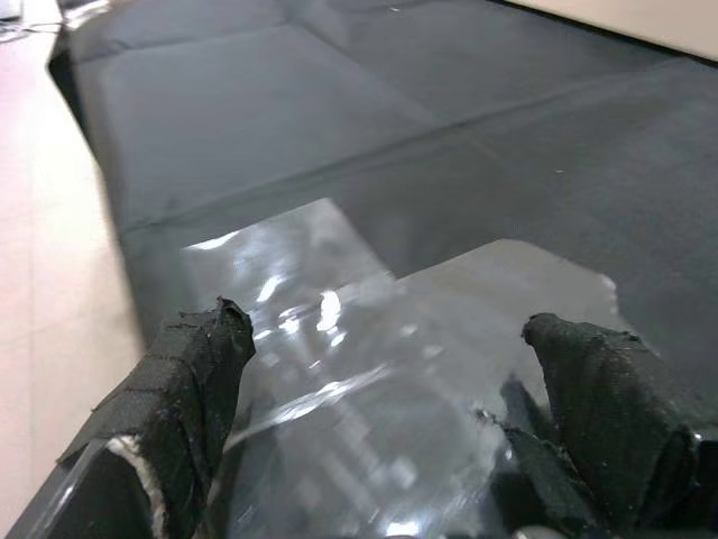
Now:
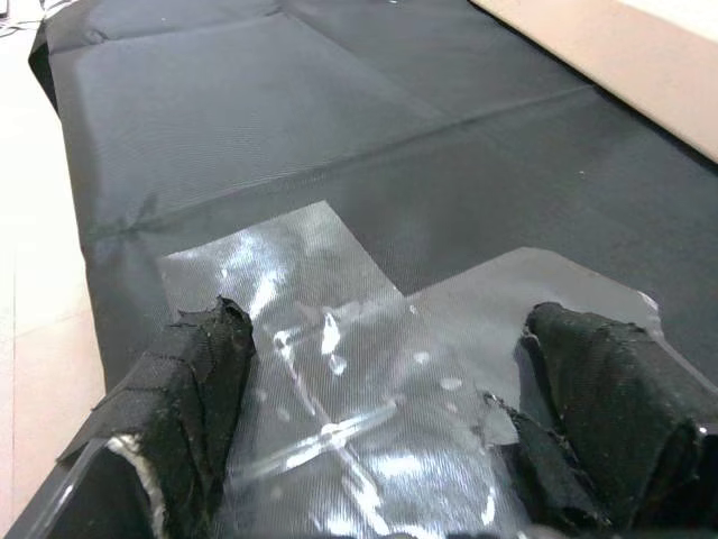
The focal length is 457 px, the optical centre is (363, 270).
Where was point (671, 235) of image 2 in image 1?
[634, 226]
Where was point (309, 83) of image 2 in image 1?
[314, 90]
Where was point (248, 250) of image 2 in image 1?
[260, 241]
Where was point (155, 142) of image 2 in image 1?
[175, 145]
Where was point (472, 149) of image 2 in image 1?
[461, 151]
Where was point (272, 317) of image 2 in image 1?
[279, 298]
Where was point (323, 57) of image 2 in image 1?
[328, 65]
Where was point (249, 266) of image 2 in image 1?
[260, 255]
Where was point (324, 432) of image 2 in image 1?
[324, 387]
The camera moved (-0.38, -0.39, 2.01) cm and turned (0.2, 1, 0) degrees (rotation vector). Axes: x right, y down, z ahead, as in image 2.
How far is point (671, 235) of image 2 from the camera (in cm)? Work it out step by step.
Same point in image 1: (634, 226)
Lens distortion: small
Corrected for the turn = (634, 226) rotated by (-0.2, -1, 0) degrees = (623, 228)
Shift in x = 623 − 671 = -48 px
Pixels from centre = 623 − 363 = 260 px
Depth = (focal length × move right − pixels from centre × move ahead) ÷ shift = (457 × (-0.38) − 260 × 2.01) ÷ (-48) = (-173.66 − 522.6) ÷ (-48) = -696.26 ÷ (-48) = 14.5 cm
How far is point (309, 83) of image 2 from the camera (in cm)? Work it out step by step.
Same point in image 1: (314, 90)
Lens distortion: small
Corrected for the turn = (314, 90) rotated by (-0.2, -1, 0) degrees = (306, 91)
Shift in y = 91 − 83 = 8 px, too small to triangulate
Depth by eye ≈ 22.8 cm
